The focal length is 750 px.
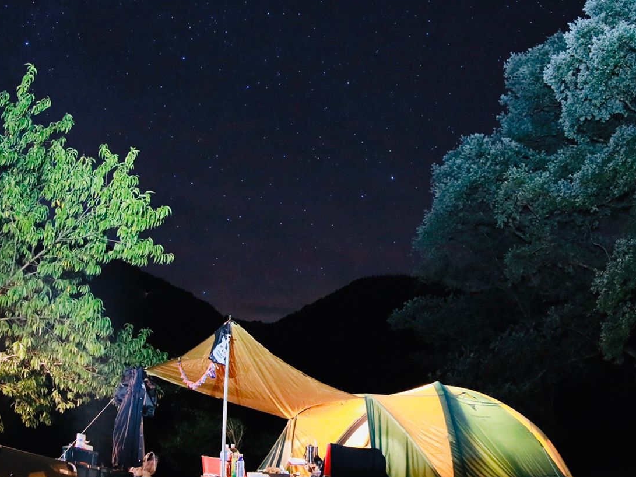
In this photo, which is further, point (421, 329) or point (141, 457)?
point (421, 329)

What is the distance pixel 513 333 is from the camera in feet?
56.2

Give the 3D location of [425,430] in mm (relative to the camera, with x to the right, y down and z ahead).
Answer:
(1441, 2550, 9886)

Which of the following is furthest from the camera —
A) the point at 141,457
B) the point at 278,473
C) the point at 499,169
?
the point at 499,169

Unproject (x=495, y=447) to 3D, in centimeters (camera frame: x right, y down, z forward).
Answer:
(244, 287, 1013)

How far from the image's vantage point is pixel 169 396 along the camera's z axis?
67.6ft

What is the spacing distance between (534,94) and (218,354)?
12.8 metres

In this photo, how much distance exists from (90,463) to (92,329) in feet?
7.00

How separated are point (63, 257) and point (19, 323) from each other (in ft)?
4.33

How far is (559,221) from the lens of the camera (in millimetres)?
16210

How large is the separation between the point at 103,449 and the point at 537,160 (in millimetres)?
12831

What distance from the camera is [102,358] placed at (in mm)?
13043

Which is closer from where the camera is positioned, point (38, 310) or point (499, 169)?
point (38, 310)

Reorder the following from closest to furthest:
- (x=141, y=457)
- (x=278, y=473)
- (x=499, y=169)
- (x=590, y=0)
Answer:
(x=278, y=473), (x=141, y=457), (x=590, y=0), (x=499, y=169)

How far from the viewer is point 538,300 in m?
19.6

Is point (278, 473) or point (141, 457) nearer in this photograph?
point (278, 473)

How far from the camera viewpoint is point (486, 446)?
10.0 meters

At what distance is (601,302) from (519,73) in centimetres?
684

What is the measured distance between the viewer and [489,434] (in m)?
10.3

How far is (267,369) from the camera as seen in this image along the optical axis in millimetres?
10943

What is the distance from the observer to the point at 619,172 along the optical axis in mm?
13721

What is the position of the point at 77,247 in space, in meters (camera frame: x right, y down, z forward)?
(-3.77, 0.15, 12.23)

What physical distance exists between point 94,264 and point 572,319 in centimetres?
1029
